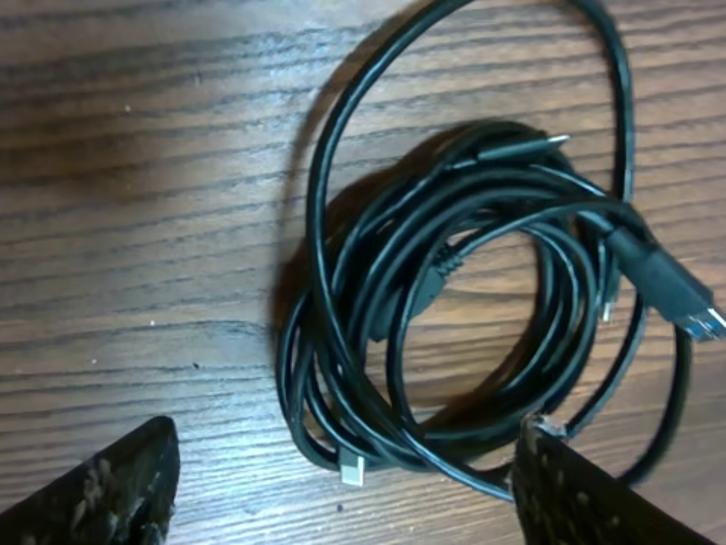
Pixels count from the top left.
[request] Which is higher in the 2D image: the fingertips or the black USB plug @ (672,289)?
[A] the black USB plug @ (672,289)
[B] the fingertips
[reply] [A]
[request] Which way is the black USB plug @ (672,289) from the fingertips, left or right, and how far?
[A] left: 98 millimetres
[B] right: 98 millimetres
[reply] [B]
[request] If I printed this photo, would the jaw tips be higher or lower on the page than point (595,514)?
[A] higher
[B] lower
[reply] [A]
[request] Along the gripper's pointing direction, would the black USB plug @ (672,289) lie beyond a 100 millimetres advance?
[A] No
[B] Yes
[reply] [A]
